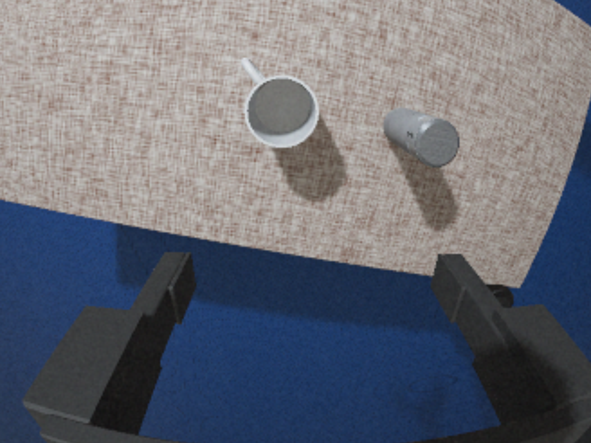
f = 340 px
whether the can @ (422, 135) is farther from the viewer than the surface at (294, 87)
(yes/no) no
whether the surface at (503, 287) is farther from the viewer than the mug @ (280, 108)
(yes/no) yes
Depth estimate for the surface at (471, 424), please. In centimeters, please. 200.1 centimeters
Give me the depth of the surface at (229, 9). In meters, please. 0.387 meters
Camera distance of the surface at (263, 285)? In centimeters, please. 143.6 centimeters
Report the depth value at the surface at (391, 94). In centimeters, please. 43.8 centimeters
